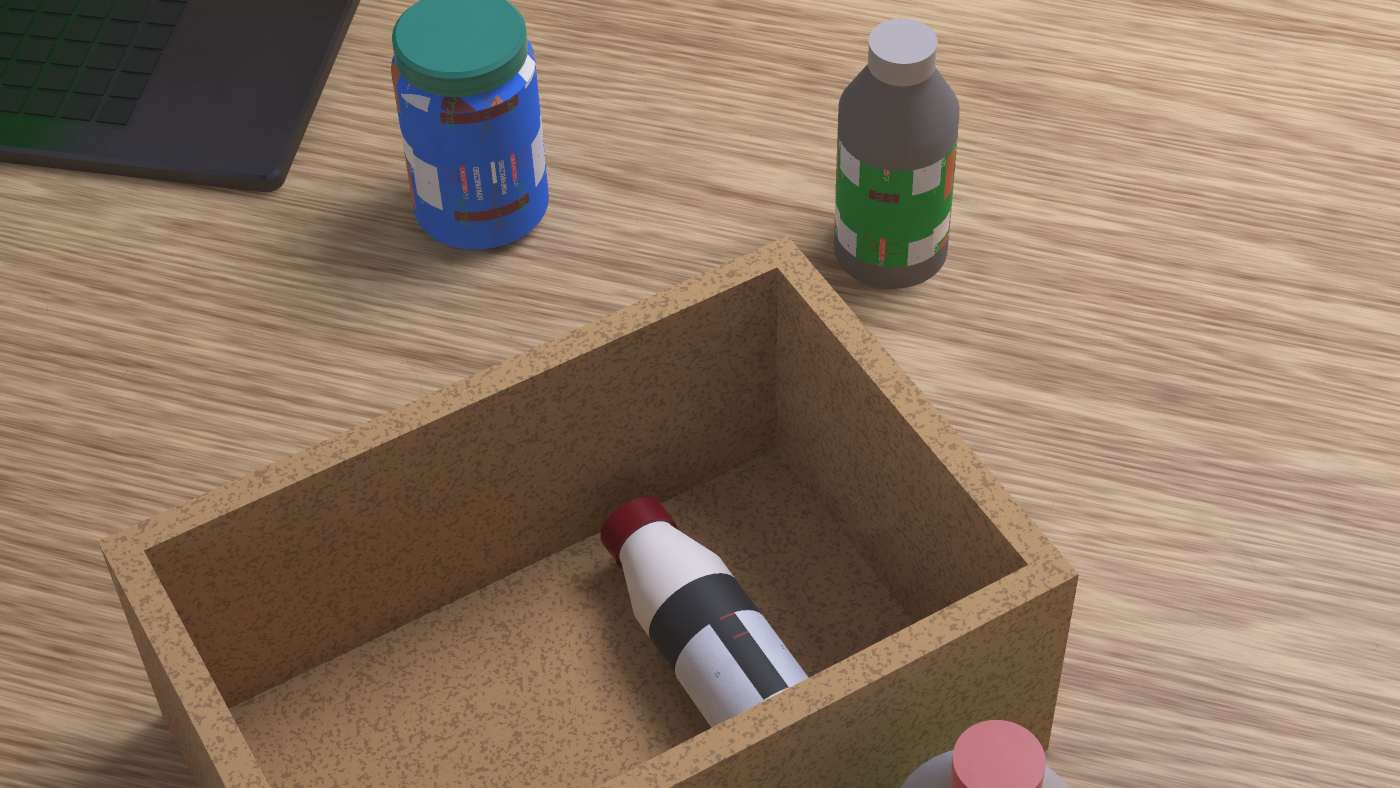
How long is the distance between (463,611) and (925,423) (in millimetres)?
222

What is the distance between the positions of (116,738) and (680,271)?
34.3 centimetres

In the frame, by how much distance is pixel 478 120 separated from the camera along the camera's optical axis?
3.417ft

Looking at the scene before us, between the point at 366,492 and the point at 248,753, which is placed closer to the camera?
the point at 248,753

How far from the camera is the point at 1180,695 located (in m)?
0.94

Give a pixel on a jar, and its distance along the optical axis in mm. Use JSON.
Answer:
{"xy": [470, 121], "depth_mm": 1041}

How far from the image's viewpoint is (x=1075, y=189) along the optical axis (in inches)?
44.47

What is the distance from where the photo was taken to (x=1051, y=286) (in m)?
1.09

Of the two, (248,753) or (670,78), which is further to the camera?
(670,78)

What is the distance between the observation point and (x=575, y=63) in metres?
1.20

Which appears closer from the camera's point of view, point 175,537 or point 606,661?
point 175,537

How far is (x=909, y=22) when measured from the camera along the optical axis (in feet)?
3.33

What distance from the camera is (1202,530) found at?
0.99 m

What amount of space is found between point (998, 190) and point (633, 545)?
0.30m

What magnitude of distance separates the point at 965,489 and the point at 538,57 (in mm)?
441

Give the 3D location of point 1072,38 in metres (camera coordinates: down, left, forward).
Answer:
(-0.185, -0.194, 1.201)

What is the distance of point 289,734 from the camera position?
934 mm

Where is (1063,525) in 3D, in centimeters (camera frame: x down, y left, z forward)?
(5.7, -15.7, 99.8)
